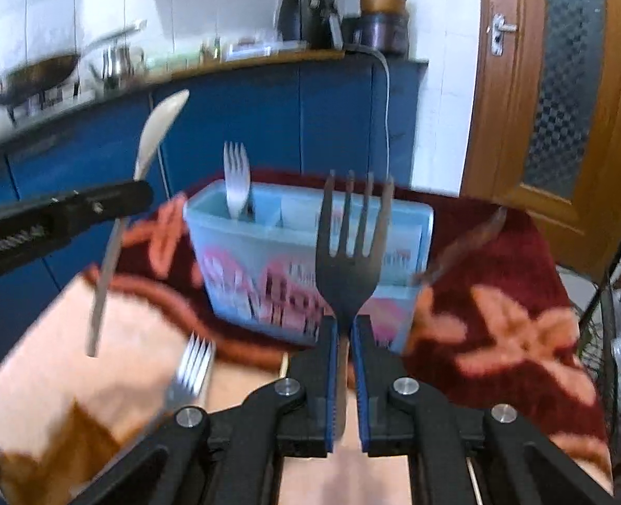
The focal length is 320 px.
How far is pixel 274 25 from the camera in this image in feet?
3.95

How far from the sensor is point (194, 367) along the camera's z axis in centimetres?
23.7

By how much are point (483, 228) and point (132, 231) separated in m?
0.50

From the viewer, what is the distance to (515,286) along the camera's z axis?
0.29 m

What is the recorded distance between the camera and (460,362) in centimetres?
22.7

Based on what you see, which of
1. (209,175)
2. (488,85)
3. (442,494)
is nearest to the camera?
(442,494)

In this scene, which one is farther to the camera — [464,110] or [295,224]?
[464,110]

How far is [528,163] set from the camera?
1.08 metres

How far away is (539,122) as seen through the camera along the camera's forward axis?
3.174 feet

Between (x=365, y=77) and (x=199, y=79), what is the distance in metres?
0.67

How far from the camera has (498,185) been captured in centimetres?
122.5

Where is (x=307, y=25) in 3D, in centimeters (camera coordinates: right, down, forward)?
(-3.3, -86.3, 99.8)

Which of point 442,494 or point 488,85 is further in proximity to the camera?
point 488,85

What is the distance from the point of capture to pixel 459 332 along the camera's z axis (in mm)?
270

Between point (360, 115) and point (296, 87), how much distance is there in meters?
0.35

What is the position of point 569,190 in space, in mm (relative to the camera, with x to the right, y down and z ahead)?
(1083, -259, 1002)

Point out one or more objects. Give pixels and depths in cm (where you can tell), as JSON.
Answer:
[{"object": "wire rack", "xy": [607, 369]}, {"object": "light-blue utensil box", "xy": [257, 257], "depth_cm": 22.9}, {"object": "metal fork", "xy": [349, 279], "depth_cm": 12.5}, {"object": "brown-handled utensil", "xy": [465, 242]}]

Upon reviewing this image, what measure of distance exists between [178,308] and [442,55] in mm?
1505
